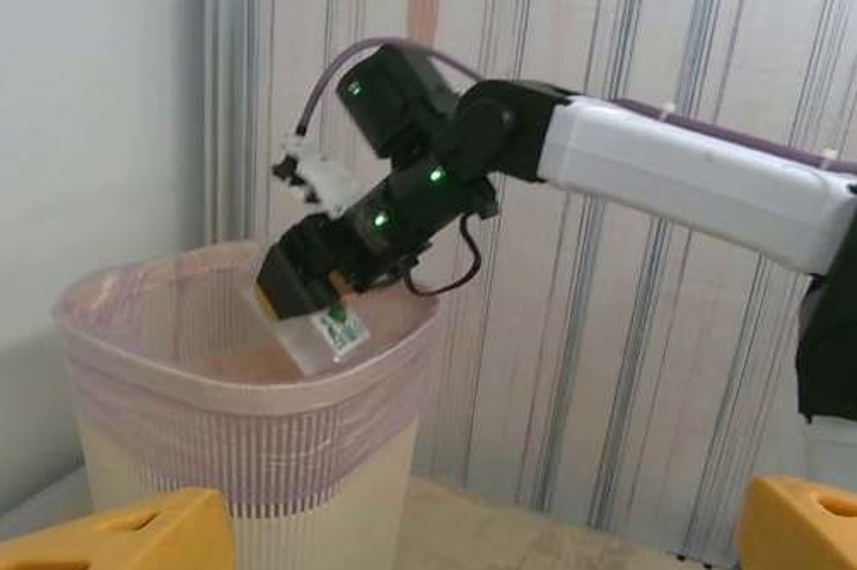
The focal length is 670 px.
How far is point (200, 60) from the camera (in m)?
0.864
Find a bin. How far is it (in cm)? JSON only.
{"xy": [192, 396], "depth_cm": 39.7}
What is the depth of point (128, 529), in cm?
7.8
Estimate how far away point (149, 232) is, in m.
0.857
